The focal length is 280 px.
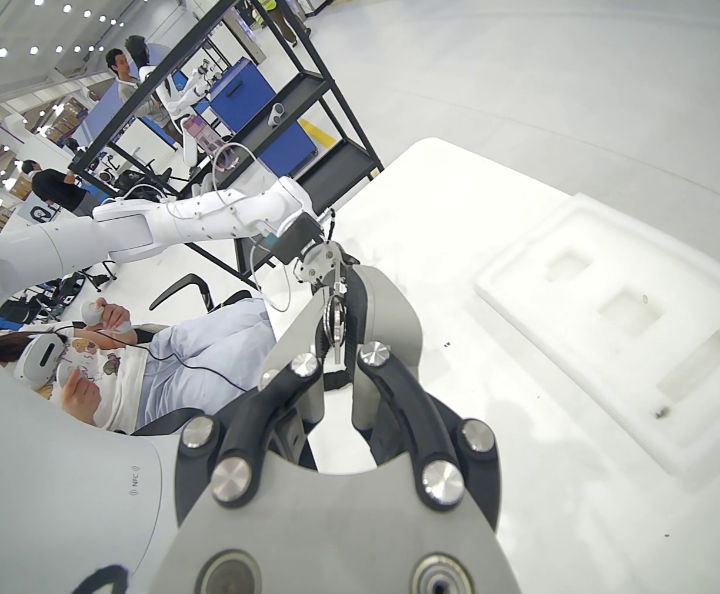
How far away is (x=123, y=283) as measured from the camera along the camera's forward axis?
138.83 inches

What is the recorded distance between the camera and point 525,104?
1.370 m

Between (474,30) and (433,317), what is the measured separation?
2.611 meters

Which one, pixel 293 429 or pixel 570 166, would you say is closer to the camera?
pixel 293 429

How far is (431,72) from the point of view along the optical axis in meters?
1.952

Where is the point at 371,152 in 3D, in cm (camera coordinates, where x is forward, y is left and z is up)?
(104.4, -4.1, 55.5)

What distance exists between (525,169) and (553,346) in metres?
1.172

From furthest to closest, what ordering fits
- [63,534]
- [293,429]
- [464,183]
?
[464,183] > [63,534] > [293,429]

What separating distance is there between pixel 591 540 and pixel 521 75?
2031 mm

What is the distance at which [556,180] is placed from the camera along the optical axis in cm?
111.2

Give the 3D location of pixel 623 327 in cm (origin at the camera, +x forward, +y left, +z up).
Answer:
(32.4, -31.1, -3.6)

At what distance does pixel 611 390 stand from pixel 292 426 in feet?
1.242

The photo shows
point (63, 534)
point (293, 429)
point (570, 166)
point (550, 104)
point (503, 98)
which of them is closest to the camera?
point (293, 429)

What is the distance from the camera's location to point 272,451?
6.8 cm

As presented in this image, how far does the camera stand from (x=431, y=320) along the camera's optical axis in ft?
1.586

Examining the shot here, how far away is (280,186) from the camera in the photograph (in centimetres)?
47.5

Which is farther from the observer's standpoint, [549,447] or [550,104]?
[550,104]

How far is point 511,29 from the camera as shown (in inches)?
67.51

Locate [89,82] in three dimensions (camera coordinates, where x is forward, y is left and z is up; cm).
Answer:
(402.3, 458.2, 362.6)

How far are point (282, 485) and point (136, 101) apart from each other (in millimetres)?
1067

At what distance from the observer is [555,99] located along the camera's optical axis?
128.9cm

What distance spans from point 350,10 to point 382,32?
6.071ft

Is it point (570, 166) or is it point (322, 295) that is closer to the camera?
point (322, 295)
